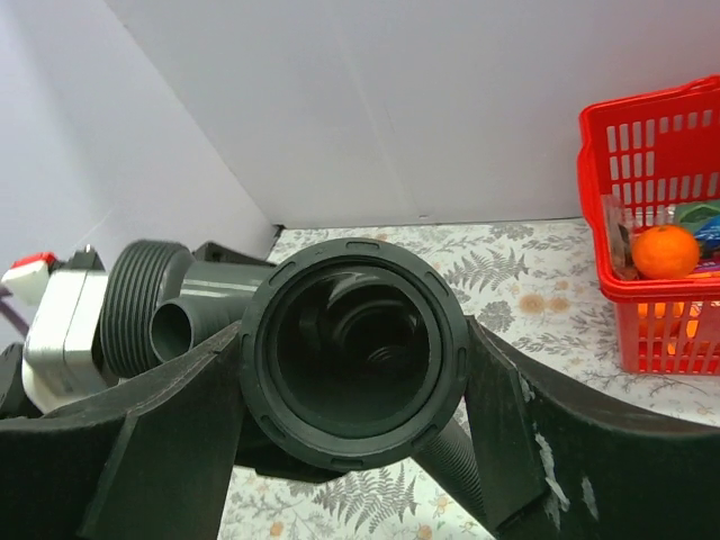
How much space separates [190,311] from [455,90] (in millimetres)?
644

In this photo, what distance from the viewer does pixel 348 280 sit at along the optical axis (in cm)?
14.7

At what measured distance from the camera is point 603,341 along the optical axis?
0.635 meters

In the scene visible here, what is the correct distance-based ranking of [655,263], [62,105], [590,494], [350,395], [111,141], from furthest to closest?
[111,141]
[62,105]
[655,263]
[350,395]
[590,494]

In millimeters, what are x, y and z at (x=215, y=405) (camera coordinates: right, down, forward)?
(-36, 33, 110)

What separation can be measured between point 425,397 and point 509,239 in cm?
73.7

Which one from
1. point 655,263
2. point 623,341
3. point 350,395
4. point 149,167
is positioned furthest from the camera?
point 149,167

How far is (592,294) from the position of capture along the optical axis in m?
0.688

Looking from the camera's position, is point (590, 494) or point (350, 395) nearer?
point (590, 494)

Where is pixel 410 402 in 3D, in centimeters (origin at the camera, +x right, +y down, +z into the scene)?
(1.6, 4.0, 14.0)

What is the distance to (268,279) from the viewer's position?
0.136 m

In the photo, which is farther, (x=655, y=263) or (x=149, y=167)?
(x=149, y=167)

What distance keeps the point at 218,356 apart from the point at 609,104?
647 millimetres

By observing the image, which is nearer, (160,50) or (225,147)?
(160,50)

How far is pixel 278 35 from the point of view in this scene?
70.9cm

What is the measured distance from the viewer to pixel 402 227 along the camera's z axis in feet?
3.109

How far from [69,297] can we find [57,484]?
0.139 meters

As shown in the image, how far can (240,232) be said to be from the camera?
1041 millimetres

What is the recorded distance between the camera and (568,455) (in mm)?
71

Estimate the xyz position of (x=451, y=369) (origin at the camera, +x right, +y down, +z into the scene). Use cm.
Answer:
(2.7, 2.8, 13.1)

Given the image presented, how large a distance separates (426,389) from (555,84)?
64.4 cm

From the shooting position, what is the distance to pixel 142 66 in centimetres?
80.7

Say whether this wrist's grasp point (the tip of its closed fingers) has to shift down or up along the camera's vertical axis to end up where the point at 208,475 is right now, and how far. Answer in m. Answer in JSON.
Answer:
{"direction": "down", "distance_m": 0.029}

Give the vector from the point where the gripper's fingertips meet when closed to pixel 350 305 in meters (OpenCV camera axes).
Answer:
(-0.002, -0.008, 0.008)

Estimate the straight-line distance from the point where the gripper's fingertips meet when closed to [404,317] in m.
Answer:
0.023

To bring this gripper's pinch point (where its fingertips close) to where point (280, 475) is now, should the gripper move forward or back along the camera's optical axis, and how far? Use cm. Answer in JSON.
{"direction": "forward", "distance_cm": 6.3}

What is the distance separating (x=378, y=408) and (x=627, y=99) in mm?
619
